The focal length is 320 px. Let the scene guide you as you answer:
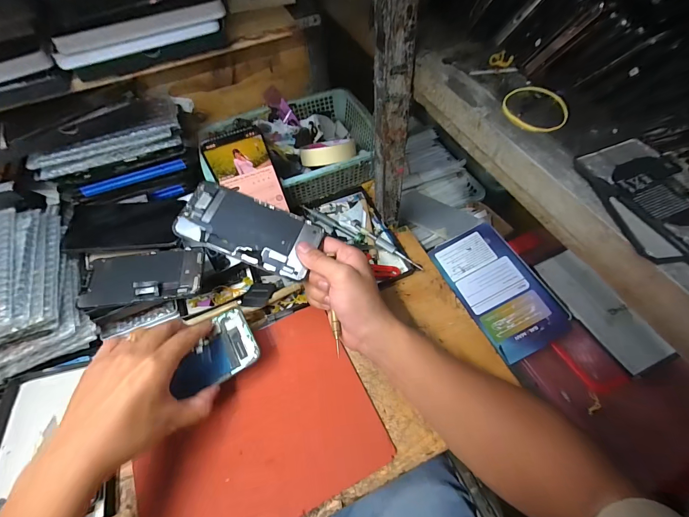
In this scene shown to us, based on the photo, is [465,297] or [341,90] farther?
[341,90]

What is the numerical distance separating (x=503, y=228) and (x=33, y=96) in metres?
0.676

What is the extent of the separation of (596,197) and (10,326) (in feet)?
1.751

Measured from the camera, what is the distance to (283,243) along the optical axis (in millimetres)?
353

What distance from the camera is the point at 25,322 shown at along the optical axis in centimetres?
34.6

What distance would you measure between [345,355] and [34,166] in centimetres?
44.9

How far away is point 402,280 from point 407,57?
0.258m

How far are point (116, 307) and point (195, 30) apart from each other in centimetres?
33.6

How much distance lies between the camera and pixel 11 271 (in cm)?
36.9

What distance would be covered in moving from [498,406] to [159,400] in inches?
12.26

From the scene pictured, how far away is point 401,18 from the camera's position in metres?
0.283

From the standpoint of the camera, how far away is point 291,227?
36.2 centimetres

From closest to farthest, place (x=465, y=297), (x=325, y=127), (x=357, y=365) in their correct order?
(x=357, y=365), (x=465, y=297), (x=325, y=127)

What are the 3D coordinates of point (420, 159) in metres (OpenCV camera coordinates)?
(0.157, -0.200, 0.661)

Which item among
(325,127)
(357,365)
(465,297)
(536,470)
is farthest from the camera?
(325,127)

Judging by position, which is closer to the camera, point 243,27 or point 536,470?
point 536,470

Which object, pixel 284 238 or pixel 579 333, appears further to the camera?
pixel 579 333

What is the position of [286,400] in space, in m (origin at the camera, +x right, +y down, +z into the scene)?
(-0.065, 0.163, 0.368)

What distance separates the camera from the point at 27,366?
1.257 ft

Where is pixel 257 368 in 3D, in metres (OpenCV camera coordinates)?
(-0.103, 0.132, 0.388)

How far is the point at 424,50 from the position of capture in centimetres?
32.2

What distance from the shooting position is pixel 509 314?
0.406m

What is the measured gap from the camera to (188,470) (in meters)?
0.335
